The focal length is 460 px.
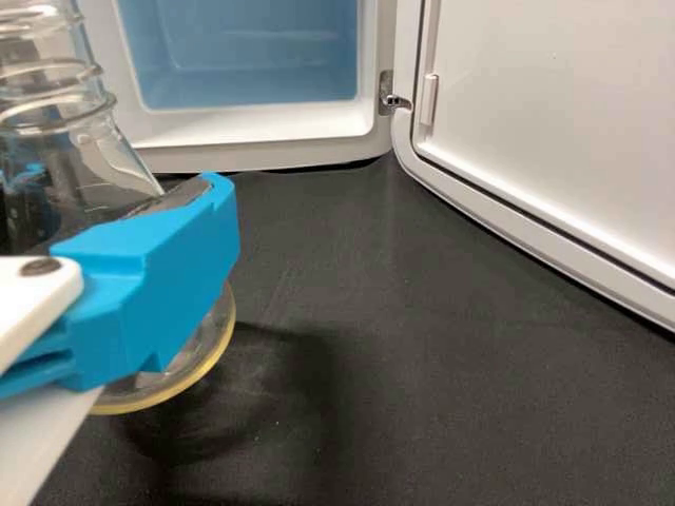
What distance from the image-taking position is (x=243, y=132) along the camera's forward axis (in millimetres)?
402

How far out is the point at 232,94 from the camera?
47.4 centimetres

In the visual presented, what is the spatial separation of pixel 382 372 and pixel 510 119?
166 millimetres

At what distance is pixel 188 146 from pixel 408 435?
0.963 ft

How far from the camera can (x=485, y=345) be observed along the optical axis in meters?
0.235

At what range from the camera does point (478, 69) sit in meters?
0.282

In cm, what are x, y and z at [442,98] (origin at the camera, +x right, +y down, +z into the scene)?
(7.5, -10.7, 31.6)

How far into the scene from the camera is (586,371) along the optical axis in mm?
220

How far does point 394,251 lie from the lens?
11.82 inches

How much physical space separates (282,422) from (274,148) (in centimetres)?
24.9

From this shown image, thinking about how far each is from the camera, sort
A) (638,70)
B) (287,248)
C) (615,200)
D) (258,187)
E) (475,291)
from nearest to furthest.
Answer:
(638,70), (615,200), (475,291), (287,248), (258,187)

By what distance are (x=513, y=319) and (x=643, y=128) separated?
10.9cm

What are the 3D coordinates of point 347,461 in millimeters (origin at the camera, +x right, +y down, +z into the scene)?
(6, 85, 190)

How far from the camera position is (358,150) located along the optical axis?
39.4 cm

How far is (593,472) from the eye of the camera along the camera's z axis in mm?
182

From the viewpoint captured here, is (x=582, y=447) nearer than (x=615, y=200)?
Yes

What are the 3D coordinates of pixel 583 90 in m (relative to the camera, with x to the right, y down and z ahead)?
(0.123, -0.081, 0.229)

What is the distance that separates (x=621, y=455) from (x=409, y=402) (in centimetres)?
8.6

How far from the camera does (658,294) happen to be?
0.223 metres

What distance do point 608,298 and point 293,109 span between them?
31.5 centimetres

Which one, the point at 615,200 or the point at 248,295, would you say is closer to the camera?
the point at 615,200

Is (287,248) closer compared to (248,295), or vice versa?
(248,295)

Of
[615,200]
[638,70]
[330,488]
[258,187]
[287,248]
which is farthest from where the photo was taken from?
[258,187]
